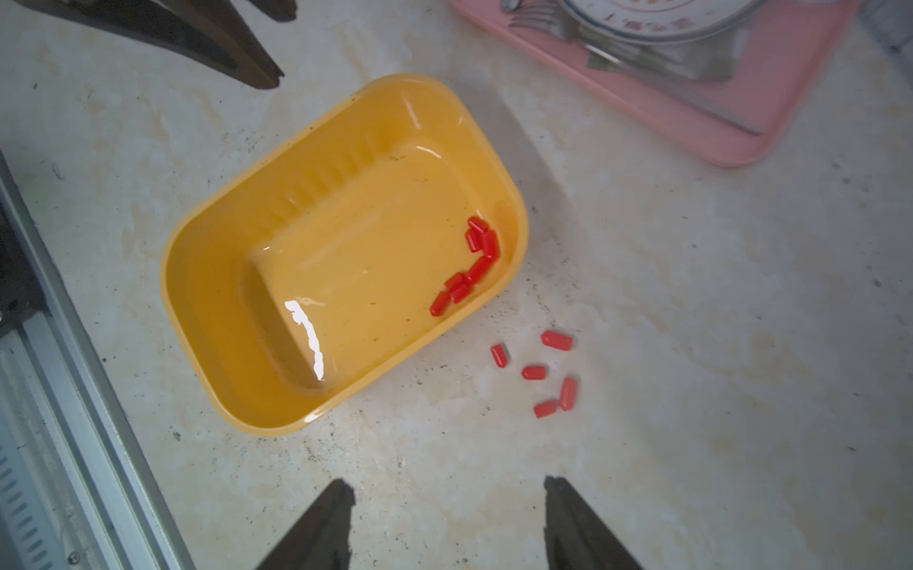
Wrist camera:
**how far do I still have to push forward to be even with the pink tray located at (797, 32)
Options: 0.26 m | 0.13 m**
0.26 m

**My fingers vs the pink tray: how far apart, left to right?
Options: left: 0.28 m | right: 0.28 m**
right: 0.28 m

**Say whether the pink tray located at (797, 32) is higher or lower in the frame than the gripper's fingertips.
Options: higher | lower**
higher

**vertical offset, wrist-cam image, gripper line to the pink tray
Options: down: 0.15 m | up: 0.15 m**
up: 0.15 m

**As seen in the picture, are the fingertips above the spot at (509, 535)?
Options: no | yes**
yes

